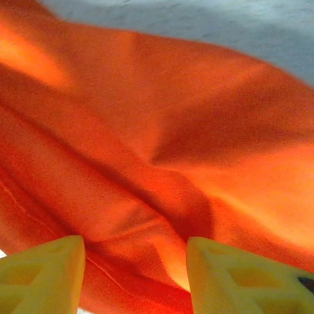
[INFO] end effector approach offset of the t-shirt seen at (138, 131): 7.9 cm.
